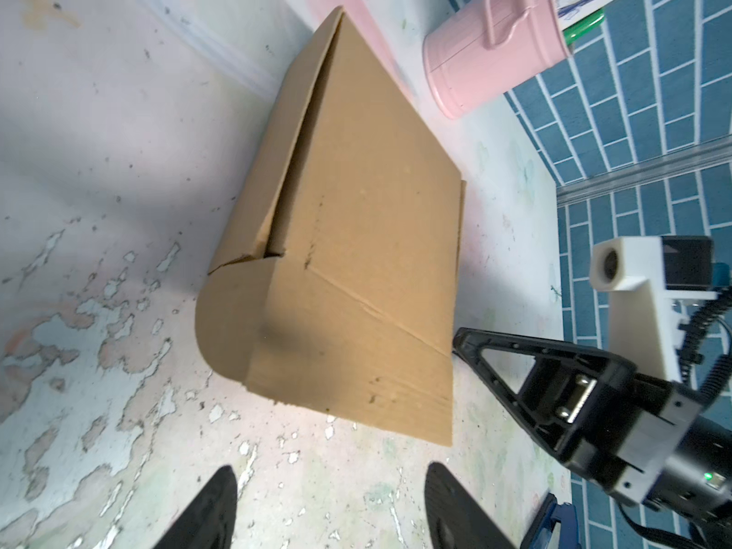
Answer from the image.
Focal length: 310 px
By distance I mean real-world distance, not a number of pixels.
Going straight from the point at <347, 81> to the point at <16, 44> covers 143 mm.
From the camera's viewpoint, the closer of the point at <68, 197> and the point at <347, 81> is the point at <68, 197>.
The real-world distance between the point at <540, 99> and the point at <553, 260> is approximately 293 mm.
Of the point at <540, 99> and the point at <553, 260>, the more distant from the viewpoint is the point at <553, 260>.
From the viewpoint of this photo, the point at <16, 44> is 115 mm away.
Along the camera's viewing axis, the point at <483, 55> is 342 mm out.
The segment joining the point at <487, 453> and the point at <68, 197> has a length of 437 mm.
